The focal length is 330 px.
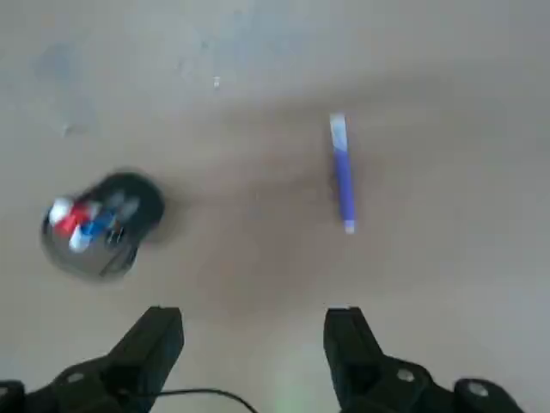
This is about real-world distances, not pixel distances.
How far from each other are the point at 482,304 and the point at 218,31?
0.48 meters

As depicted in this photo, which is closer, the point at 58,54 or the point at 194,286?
the point at 58,54

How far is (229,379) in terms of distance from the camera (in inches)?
20.86

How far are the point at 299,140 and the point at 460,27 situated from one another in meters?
0.19

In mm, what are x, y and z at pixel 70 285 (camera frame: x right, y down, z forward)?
(-288, 104, 457)

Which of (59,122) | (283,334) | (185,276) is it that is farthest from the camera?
(283,334)

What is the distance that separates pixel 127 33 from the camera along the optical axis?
33.0 cm

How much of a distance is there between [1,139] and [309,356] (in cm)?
49.2

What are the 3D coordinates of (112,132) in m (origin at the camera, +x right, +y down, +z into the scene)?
(-0.185, -0.086, 0.370)

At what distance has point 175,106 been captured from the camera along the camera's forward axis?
1.174ft

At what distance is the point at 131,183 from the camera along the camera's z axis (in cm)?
37.1

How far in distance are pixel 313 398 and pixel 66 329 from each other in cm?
40.1

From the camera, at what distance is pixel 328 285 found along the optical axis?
45.2 centimetres

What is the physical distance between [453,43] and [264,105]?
199 mm

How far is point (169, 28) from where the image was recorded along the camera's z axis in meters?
0.33

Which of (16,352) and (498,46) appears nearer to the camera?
(498,46)

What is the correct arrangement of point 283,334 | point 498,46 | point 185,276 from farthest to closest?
point 283,334 > point 185,276 > point 498,46

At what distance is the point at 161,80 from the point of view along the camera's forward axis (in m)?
0.35

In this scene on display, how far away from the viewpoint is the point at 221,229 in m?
0.42

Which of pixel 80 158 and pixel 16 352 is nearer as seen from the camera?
pixel 80 158

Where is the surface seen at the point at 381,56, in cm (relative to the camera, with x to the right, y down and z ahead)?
(10.6, -15.6, 33.5)

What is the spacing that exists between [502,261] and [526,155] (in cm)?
14.4

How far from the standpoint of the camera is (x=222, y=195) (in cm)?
40.0
